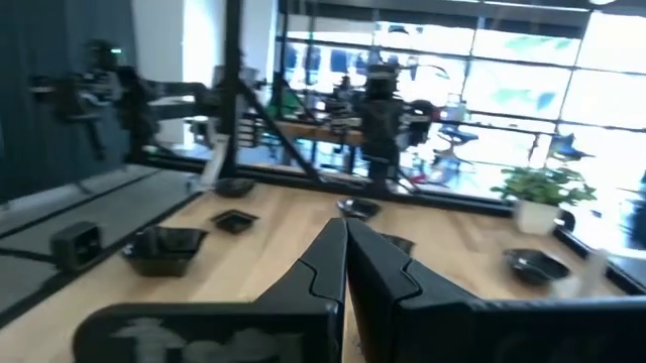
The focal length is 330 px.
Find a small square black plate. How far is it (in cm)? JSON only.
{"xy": [234, 221], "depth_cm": 56.0}
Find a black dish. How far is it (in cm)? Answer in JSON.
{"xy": [537, 268], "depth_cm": 48.5}
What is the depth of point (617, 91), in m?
3.981
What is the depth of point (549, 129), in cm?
413.3
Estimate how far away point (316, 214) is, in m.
0.645
